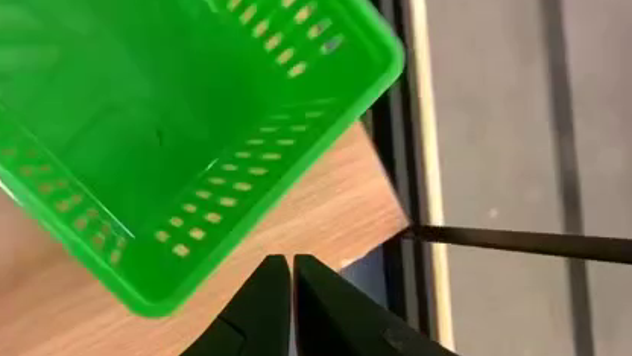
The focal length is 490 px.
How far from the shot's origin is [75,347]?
0.18 metres

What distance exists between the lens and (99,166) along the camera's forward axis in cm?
18.5

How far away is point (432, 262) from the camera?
0.28 metres

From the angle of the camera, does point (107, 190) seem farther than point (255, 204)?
Yes

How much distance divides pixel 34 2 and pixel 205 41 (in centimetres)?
6.7

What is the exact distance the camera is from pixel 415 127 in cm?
28.6

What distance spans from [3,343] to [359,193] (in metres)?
0.16

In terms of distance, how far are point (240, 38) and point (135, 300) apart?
4.92 inches

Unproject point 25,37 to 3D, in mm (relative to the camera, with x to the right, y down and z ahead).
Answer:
(-110, -53, 177)

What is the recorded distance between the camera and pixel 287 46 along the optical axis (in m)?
0.20

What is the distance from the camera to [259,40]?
20.4 centimetres

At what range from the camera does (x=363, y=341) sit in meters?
0.07

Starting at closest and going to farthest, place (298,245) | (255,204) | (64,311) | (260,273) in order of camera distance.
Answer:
(260,273) < (255,204) < (64,311) < (298,245)

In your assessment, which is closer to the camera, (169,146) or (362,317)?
(362,317)

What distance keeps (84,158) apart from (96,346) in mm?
72

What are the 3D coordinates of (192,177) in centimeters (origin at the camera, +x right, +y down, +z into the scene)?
(-5.1, 0.0, 19.8)

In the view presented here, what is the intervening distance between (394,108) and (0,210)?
0.20 metres

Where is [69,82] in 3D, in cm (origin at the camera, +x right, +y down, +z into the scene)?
(-9.5, -3.7, 18.3)

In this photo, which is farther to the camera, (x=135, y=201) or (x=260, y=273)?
(x=135, y=201)

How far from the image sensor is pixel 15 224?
0.564 ft

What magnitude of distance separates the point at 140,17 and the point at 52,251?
100 mm

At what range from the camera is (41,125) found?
17.7 centimetres

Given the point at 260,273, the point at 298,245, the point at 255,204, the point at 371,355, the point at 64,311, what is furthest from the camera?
the point at 298,245
